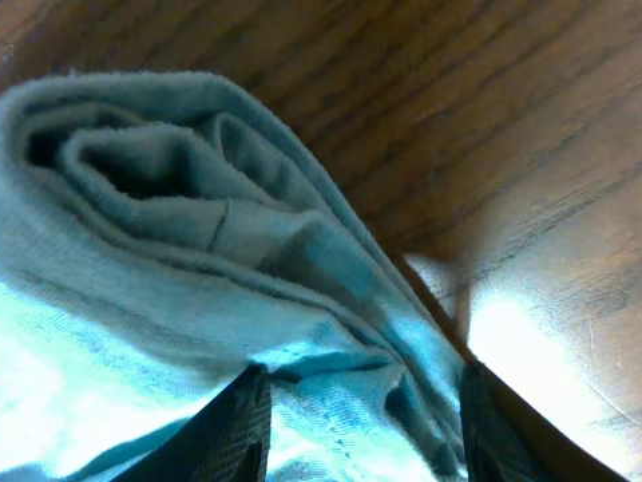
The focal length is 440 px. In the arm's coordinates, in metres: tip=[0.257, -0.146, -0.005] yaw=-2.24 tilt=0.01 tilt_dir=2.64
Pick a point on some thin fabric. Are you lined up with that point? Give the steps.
Thin fabric: pixel (162, 259)
Spot straight below the gripper: (361, 398)
Offset right in the image ≈ -0.033 m
Offset up in the image ≈ 0.037 m
Image right, in the arm's axes = (cos(yaw), sin(yaw)) = (cos(-2.24), sin(-2.24)) = (-0.620, -0.784)
Image up, in the arm's axes = (-sin(yaw), cos(yaw)) = (0.784, -0.620)
Move = offset right * image right + offset up * image up = -0.033 * (-0.620, -0.784) + 0.037 * (0.784, -0.620) = (0.049, 0.003) m
Goal = tip + move = (0.257, -0.146) + (0.049, 0.003) = (0.306, -0.143) m
Length of the move = sqrt(0.049^2 + 0.003^2) = 0.049 m
Lined up (within 0.02 m)? 0.049 >= 0.02, so no
